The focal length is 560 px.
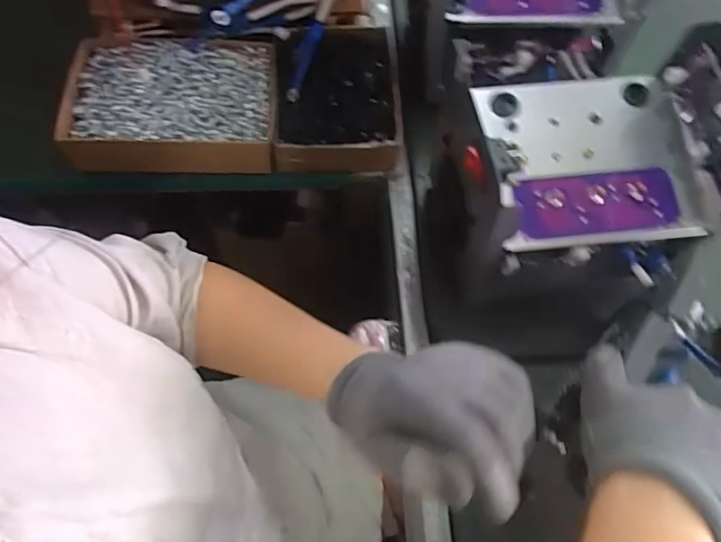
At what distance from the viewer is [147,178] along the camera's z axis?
60.5 cm

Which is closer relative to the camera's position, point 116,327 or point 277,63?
point 116,327

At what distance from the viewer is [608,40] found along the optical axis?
2.040 feet

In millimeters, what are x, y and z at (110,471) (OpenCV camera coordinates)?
(-124, 99, 279)

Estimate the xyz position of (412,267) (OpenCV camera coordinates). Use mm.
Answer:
(52, -3, 566)

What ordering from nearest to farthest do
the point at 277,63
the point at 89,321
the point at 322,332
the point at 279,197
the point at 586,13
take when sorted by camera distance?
1. the point at 89,321
2. the point at 322,332
3. the point at 586,13
4. the point at 277,63
5. the point at 279,197

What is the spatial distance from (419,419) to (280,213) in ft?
2.71

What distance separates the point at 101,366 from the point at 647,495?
29.1cm

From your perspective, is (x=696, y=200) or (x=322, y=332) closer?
(x=322, y=332)

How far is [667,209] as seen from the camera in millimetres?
460

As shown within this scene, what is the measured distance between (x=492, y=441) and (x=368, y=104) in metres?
0.43

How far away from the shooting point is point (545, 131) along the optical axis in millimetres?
478

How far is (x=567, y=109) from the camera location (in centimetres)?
48.3

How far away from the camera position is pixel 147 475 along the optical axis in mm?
300

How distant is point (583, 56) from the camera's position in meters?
0.63

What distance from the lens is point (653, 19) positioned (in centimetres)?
64.1

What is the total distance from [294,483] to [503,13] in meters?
0.50

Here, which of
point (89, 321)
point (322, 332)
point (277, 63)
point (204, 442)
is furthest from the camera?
point (277, 63)

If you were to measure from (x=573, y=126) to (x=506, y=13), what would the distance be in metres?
0.15

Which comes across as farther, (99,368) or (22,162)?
(22,162)

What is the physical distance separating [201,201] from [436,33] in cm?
62.2

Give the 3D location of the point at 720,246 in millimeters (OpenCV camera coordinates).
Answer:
(369, -25, 577)

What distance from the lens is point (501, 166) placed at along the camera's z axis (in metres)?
0.39
